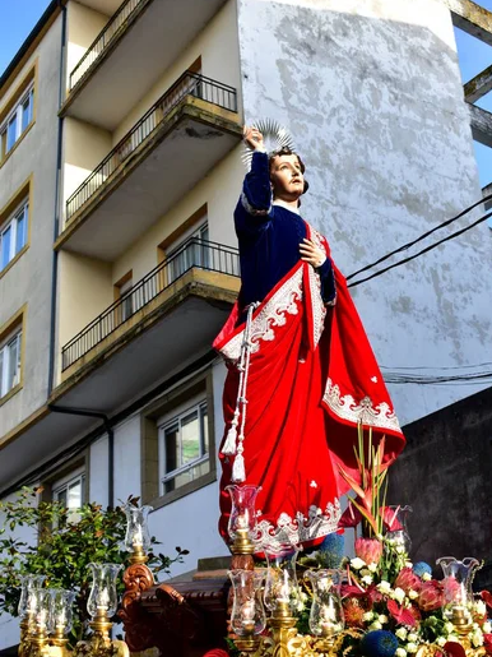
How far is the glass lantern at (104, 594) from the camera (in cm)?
458.2
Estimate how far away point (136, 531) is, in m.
4.957
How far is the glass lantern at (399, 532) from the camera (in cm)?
425.6
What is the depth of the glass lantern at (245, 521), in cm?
379.7
